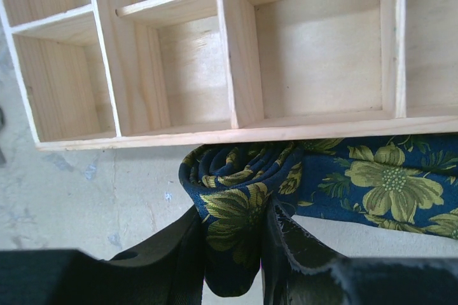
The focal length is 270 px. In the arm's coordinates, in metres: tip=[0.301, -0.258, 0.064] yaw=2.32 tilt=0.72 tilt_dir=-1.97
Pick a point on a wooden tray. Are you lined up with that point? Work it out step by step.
Wooden tray: pixel (149, 72)
Where the gripper would land if lowered vertically: (267, 178)
Offset right in the image ≈ -0.080 m
Offset up in the image ≈ 0.073 m
Image right, in the arm's axes = (cos(yaw), sin(yaw)) = (cos(2.32), sin(2.32)) = (-0.681, 0.732)
Image up, in the arm's axes = (-sin(yaw), cos(yaw)) = (-0.732, -0.681)
Move = offset right * image right + offset up * image up = -0.080 * (-0.681, 0.732) + 0.073 * (-0.732, -0.681) = (0.001, -0.108) m
Goal = tip + move = (0.301, -0.258) + (0.001, -0.108) = (0.302, -0.366) m
Distance to move = sqrt(0.001^2 + (-0.108)^2) = 0.108 m
Lined up (within 0.02 m)? 0.108 >= 0.02, so no
